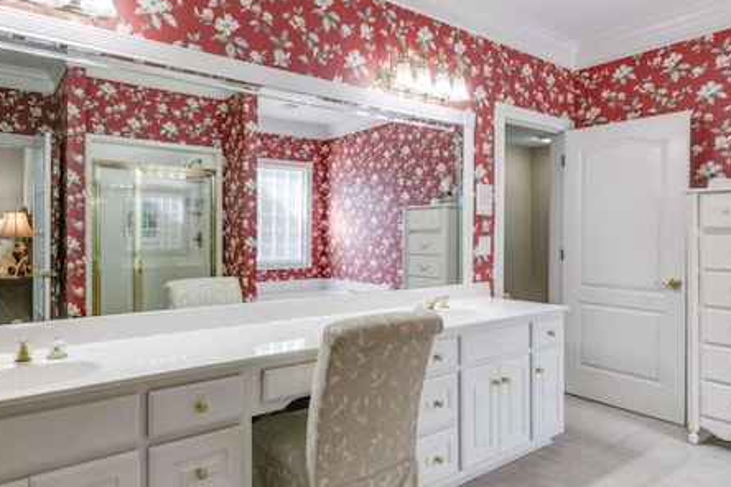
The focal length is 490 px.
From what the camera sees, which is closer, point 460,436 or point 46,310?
point 46,310

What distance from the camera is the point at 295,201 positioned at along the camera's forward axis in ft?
7.83

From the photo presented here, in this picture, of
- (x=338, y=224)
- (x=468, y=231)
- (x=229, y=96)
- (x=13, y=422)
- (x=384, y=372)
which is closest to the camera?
(x=13, y=422)

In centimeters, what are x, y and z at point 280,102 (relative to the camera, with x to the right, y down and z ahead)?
(-41, -67, 228)

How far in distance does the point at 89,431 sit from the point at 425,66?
2435 millimetres

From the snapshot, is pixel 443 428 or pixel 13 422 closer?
pixel 13 422

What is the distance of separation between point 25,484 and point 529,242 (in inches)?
197

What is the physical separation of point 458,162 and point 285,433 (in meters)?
2.00

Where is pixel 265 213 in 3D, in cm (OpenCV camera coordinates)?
(-47, -15, 227)

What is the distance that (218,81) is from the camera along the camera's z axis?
6.75 ft

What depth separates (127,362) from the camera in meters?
1.49

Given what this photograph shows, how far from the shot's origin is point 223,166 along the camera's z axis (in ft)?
6.89

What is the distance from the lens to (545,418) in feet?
9.35

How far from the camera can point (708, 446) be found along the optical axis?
3054 millimetres

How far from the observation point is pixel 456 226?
3.15 meters

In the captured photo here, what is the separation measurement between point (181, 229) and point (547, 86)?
116 inches

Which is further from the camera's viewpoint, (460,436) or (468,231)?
(468,231)

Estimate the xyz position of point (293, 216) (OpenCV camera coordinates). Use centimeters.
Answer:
(-36, -14, 239)

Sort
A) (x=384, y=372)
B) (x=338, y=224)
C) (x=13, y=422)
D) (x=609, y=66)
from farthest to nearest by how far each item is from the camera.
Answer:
1. (x=609, y=66)
2. (x=338, y=224)
3. (x=384, y=372)
4. (x=13, y=422)

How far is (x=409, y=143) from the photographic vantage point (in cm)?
290

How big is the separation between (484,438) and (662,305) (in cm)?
167

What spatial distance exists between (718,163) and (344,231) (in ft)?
8.06

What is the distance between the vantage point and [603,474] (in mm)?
2639
